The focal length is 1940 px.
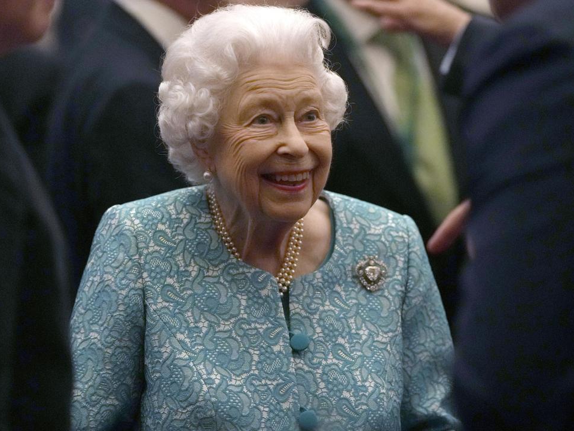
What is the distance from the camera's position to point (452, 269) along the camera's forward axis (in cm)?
686

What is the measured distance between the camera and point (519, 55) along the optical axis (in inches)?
113

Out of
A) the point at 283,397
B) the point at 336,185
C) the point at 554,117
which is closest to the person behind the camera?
the point at 554,117

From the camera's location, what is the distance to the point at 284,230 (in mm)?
5180

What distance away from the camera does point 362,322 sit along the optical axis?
512 cm

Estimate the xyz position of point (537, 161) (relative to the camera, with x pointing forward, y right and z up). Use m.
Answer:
(2.86, 0.37, 0.08)

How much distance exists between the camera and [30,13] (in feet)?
16.9

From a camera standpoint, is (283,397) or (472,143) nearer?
(472,143)

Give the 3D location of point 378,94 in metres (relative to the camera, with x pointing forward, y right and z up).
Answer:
(6.71, 0.32, 0.42)

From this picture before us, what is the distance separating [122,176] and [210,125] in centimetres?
87

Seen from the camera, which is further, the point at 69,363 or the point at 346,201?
the point at 346,201

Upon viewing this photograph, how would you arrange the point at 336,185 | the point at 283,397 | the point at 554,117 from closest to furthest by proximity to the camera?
the point at 554,117
the point at 283,397
the point at 336,185

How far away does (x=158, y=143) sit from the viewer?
19.4ft

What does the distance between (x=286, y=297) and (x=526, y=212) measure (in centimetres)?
234

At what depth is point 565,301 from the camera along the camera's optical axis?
114 inches

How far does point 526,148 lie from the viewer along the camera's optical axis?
2869 mm

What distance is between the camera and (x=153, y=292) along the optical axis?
4.96 metres

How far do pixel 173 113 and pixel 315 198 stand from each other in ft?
1.46

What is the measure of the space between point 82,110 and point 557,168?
10.7 feet

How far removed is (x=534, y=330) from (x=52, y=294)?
76 centimetres

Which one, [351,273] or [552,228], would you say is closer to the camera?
[552,228]

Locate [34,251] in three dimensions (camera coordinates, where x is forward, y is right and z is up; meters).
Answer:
(2.98, -0.39, -0.05)

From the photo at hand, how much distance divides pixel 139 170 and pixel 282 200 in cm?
106
